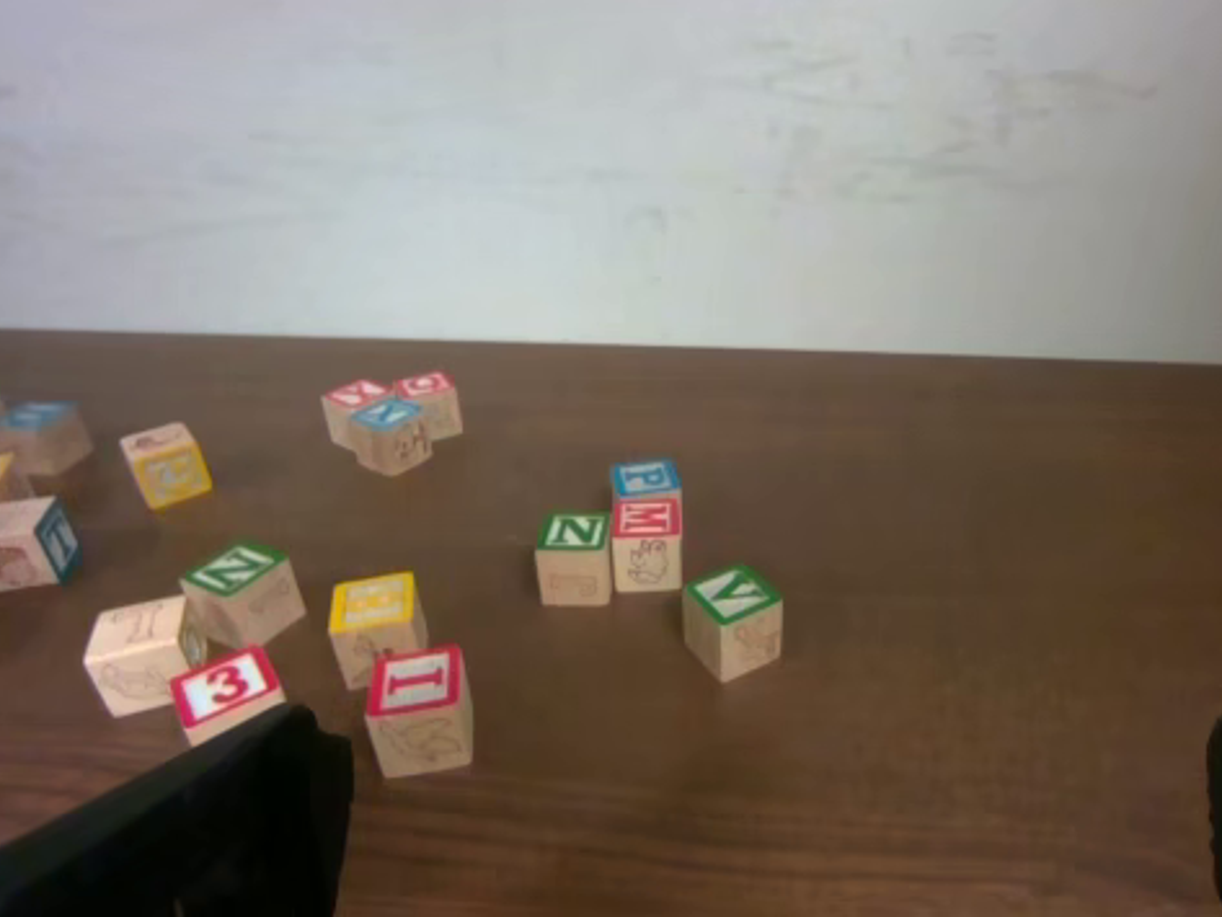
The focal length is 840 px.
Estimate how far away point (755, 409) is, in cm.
54.1
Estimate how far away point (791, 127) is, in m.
0.545
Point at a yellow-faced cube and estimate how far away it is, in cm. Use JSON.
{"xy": [161, 450], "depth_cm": 42.9}
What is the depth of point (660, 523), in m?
0.375
